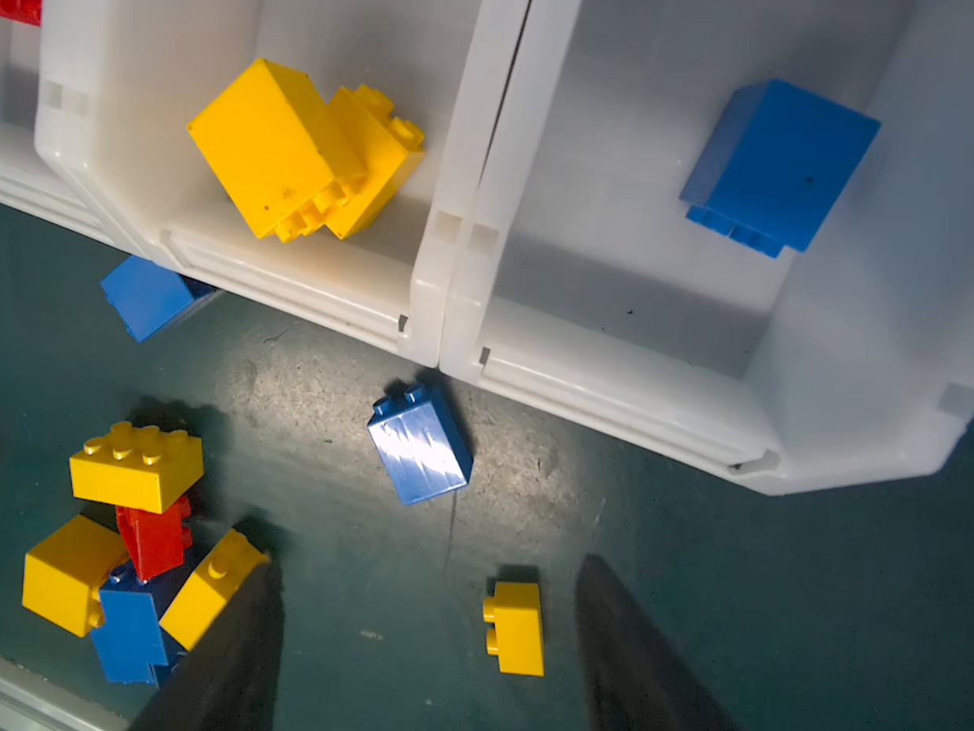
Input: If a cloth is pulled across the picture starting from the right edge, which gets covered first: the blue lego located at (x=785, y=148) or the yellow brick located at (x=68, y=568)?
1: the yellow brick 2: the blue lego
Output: 2: the blue lego
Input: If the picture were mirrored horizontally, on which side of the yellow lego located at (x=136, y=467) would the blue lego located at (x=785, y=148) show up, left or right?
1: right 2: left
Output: 2: left
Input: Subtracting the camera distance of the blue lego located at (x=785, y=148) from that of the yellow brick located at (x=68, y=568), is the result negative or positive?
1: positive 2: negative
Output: 1: positive
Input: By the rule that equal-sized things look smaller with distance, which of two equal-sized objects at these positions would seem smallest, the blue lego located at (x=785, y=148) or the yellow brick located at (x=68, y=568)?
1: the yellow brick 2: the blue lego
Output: 1: the yellow brick
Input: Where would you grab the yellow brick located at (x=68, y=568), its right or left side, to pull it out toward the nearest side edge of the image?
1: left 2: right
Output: 1: left
